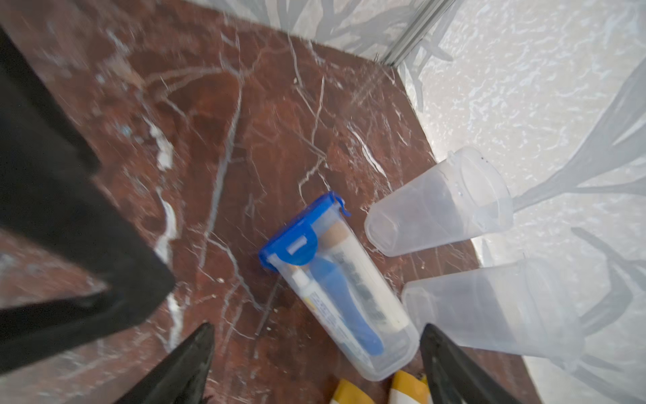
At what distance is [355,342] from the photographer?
0.20 meters

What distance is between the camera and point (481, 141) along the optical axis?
0.43m

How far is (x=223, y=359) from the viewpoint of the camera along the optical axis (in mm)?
187

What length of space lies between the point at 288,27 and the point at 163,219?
0.41 metres

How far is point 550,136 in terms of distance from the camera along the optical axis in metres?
0.35

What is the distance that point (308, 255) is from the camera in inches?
6.83

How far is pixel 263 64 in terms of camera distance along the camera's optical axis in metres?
0.33

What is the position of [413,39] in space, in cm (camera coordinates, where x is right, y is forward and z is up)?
(22.0, 50.8, 34.2)

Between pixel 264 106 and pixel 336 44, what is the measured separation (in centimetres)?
30.9

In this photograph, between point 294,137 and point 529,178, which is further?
point 529,178

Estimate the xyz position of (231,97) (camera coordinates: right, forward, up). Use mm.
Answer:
(-105, 282, 123)

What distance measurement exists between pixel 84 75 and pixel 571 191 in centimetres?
62.5

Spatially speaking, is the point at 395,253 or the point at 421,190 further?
the point at 395,253

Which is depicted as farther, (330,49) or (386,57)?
(386,57)

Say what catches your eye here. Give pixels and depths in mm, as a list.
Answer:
- kit [349, 314]: 199 mm

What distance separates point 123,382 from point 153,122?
206 mm

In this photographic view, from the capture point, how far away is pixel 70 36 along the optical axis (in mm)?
219

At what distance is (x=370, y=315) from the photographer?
0.670 feet
